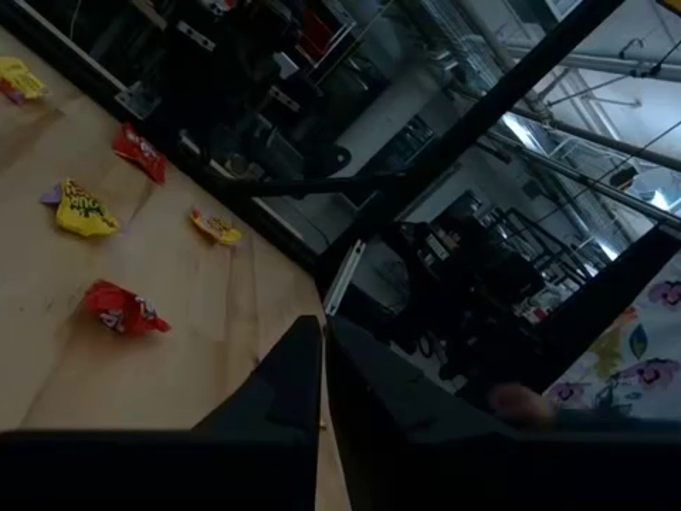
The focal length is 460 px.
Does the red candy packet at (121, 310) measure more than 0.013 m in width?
Yep.
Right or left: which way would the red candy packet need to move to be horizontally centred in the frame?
Right.
